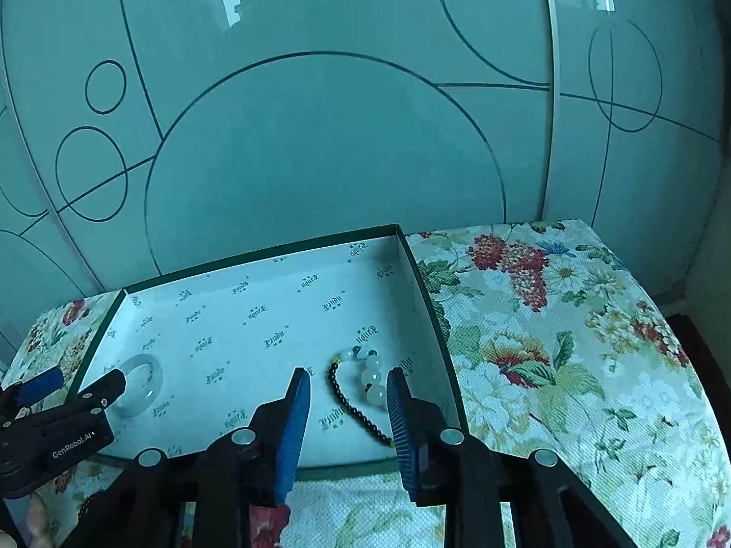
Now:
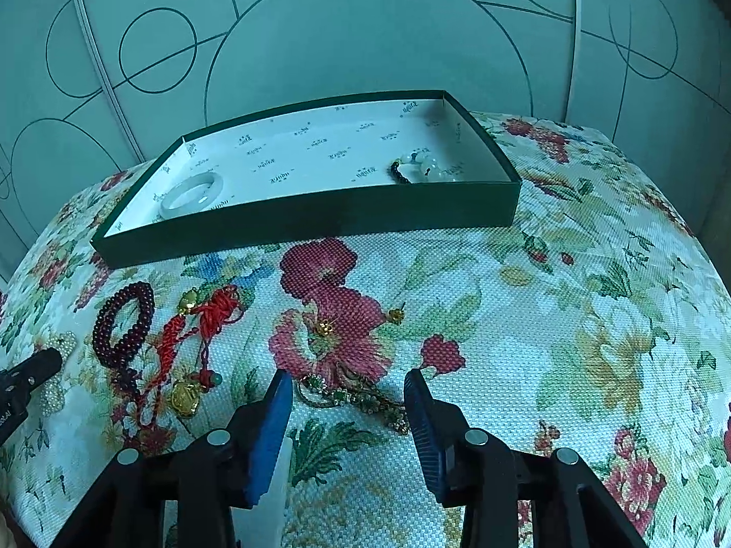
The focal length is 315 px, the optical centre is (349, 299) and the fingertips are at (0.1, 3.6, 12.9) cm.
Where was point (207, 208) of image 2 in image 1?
[151, 408]
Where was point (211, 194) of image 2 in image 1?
[153, 388]
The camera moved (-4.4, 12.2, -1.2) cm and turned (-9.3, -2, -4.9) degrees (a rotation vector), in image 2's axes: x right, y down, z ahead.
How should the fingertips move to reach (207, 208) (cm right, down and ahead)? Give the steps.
Match in image 1: (151, 408)
Lens distortion: too large to triangulate
Estimated depth ≈ 25.2 cm
Right of the camera ≈ -12.6 cm
Down from the camera ≈ -8.2 cm
Offset = (right, down, depth) - fingertips = (-12.6, -8.2, 25.2) - (0.1, 3.6, 12.9) = (-12.7, -11.8, 12.3) cm
Would closing now pinch that exact spot? no
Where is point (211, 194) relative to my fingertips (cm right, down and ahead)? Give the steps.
Match in image 1: (153, 388)
Lens distortion: too large to triangulate
Estimated depth ≈ 25.3 cm
Right of the camera ≈ -12.4 cm
Down from the camera ≈ -9.5 cm
Offset = (right, down, depth) - fingertips = (-12.4, -9.5, 25.3) - (0.1, 3.6, 12.9) = (-12.5, -13.1, 12.4) cm
Would closing now pinch that exact spot? no
